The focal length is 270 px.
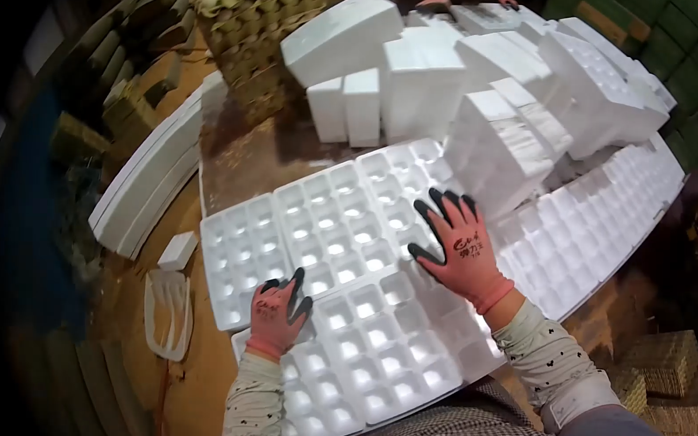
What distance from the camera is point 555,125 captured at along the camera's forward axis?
0.355 meters

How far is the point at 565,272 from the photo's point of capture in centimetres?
41.6

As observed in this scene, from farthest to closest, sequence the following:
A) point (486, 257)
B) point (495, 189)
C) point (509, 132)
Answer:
1. point (495, 189)
2. point (509, 132)
3. point (486, 257)

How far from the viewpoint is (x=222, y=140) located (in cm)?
73.2

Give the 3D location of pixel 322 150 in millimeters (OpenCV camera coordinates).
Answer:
(-69, -167, 669)

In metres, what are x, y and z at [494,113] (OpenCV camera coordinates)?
(0.224, -0.172, 0.369)

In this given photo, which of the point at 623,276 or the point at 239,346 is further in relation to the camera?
the point at 623,276

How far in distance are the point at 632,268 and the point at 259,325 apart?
2.402m

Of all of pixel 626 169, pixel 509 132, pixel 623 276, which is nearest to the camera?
pixel 509 132

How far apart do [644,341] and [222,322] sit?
234.0 centimetres

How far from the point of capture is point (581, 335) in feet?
3.551

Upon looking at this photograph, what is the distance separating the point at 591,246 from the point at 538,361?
39.4 centimetres

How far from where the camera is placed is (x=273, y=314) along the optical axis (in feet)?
1.339

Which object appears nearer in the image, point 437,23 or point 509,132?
point 509,132

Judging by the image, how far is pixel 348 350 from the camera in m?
0.493

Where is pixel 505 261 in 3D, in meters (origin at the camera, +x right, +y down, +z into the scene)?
(0.288, 0.081, 0.444)

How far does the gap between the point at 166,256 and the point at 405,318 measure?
1.378 meters

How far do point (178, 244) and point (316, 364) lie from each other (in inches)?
50.52

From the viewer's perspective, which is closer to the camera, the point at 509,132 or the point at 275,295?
the point at 509,132

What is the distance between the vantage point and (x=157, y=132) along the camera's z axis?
135.6 centimetres

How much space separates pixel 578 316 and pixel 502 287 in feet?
5.128

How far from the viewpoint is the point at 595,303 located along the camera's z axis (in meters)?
1.131

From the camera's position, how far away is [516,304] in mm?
280
